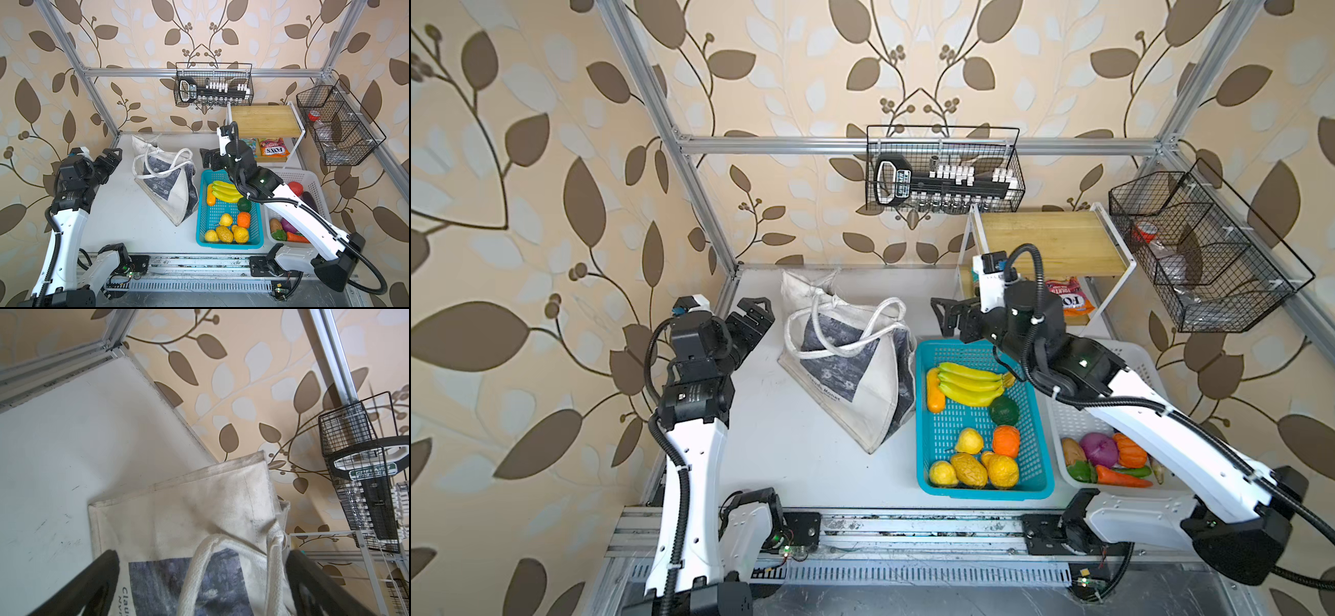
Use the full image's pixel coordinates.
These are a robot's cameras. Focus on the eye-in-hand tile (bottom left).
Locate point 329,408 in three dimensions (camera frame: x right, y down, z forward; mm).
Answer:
(327, -132, 448)

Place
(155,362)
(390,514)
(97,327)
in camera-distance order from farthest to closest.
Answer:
(155,362)
(97,327)
(390,514)

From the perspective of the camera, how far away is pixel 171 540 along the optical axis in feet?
0.73

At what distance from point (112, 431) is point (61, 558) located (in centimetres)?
23.8

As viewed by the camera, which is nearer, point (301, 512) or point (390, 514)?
point (390, 514)

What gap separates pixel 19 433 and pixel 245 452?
56.6cm

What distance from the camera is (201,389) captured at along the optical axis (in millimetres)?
521

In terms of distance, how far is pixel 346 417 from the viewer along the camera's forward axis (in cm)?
42.2

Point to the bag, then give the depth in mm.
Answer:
(198,505), 214 mm

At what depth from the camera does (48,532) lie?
0.26 m

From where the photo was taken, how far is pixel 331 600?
0.06 metres

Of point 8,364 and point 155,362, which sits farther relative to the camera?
point 155,362

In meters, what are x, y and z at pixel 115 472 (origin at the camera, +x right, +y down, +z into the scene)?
(-0.189, 0.021, 0.363)

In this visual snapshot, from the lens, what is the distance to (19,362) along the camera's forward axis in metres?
0.33

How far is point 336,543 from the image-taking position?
0.79 metres

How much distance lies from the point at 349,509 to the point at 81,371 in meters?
0.70

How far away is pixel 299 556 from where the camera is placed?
8.4cm

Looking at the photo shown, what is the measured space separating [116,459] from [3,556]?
20.5cm
